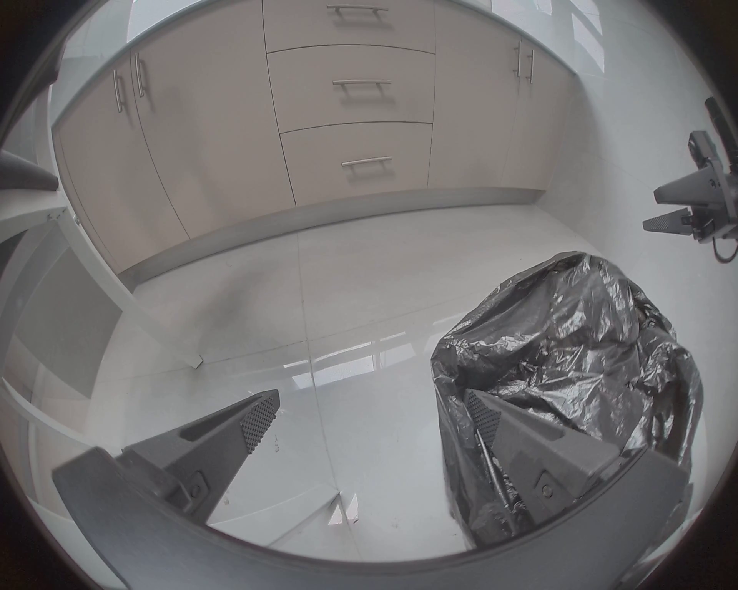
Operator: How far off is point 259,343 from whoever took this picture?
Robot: Estimated at 383 millimeters.
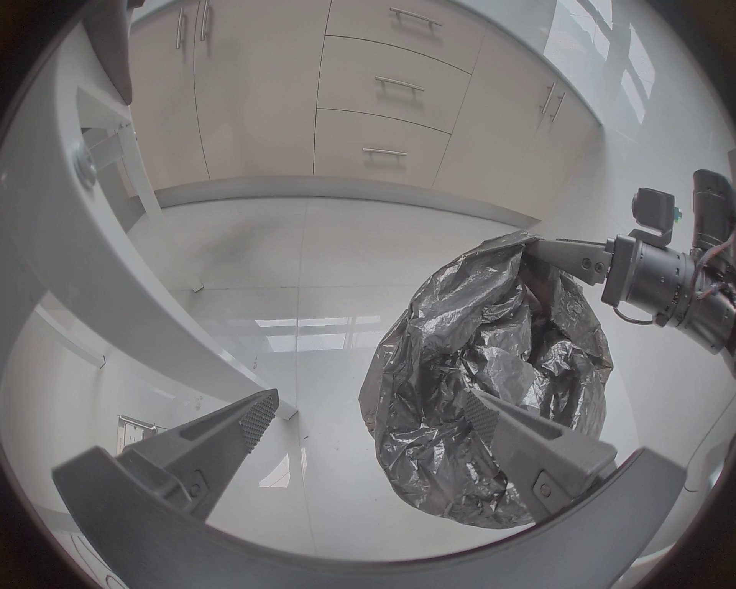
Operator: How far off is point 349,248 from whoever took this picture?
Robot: Estimated at 578 millimeters.
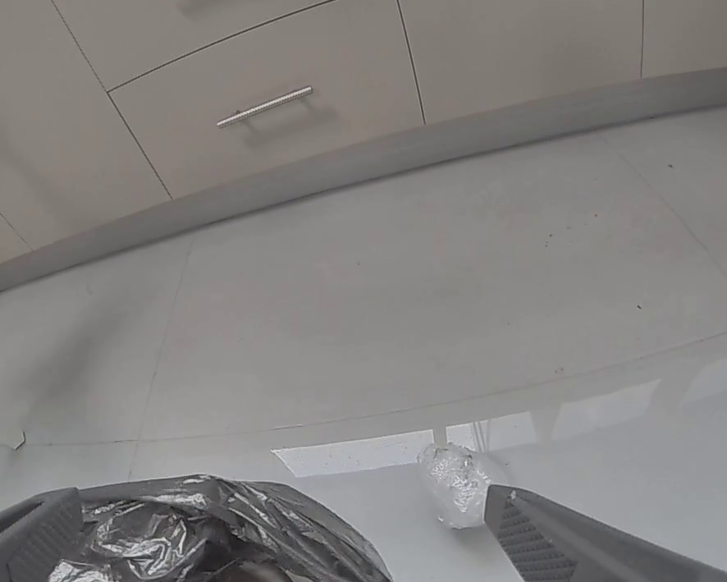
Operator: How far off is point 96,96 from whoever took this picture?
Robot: Estimated at 542 millimeters.
